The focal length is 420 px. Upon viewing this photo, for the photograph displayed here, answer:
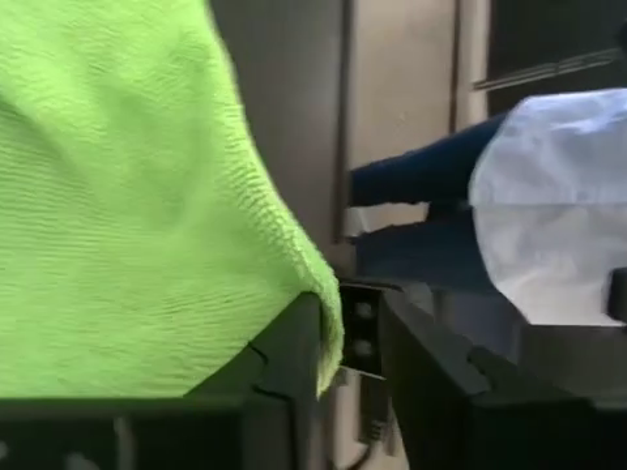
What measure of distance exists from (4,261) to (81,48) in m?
0.062

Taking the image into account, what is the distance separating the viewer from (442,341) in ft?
0.249

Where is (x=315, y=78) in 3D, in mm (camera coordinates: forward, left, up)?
(208, -1, 77)

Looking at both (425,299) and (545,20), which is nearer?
(425,299)

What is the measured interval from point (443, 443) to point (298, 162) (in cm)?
15.3

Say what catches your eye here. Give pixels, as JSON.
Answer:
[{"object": "green cloth", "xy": [88, 196]}]

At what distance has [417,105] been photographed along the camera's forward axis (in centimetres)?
157.1

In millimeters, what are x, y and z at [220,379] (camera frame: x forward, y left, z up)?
(63, 14, -22)

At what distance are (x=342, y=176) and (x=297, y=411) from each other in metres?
0.171

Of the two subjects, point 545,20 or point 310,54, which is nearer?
point 310,54

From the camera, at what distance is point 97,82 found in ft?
0.391

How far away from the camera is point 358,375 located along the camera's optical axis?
0.213 m

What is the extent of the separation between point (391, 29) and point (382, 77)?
18.1cm

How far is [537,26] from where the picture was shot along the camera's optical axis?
5.379 ft

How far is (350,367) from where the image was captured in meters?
0.212

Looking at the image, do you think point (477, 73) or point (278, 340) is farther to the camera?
point (477, 73)

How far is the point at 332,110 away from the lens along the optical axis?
21.7cm

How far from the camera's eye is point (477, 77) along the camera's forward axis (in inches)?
68.40
